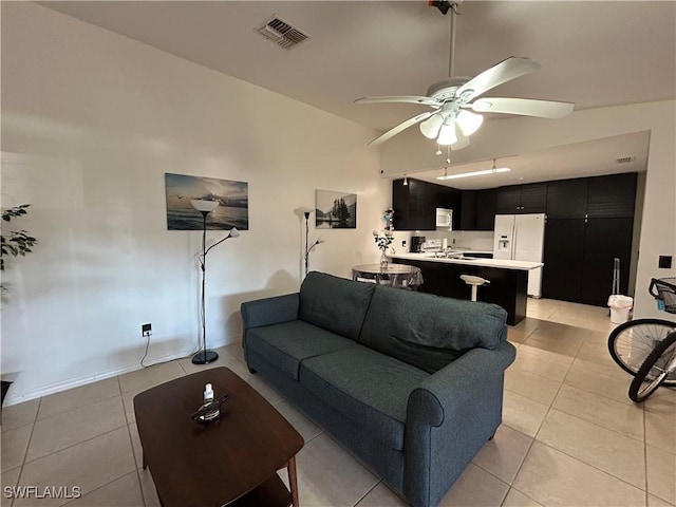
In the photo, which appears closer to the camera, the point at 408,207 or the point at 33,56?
the point at 33,56

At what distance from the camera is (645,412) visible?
2.17m

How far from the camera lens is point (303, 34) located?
2330 mm

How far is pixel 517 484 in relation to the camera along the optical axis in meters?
1.55

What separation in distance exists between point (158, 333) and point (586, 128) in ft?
16.0

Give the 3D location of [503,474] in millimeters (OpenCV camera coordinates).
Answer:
(927, 1240, 1611)

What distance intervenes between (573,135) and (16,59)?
5015 mm

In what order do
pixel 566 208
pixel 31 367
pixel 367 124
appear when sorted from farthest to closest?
pixel 566 208, pixel 367 124, pixel 31 367

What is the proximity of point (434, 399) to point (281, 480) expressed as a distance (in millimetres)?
908

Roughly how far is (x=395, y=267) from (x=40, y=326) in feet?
12.3

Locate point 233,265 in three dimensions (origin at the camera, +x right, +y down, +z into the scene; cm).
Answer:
(-121, 14, 335)

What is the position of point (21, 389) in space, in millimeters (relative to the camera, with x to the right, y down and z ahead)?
(-2478, 1063, 2252)

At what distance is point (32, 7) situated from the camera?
217cm

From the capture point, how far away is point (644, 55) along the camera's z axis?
2164 millimetres

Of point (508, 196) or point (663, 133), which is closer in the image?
point (663, 133)

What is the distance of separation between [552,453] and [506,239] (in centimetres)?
498

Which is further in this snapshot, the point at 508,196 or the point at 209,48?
the point at 508,196

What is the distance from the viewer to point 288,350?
2.14 meters

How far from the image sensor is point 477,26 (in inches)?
82.0

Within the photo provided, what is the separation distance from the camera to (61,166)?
2318 millimetres

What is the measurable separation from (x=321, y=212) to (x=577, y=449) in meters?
3.47

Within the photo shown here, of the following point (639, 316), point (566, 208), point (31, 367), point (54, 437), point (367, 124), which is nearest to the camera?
point (54, 437)

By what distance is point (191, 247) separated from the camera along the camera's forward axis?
303cm
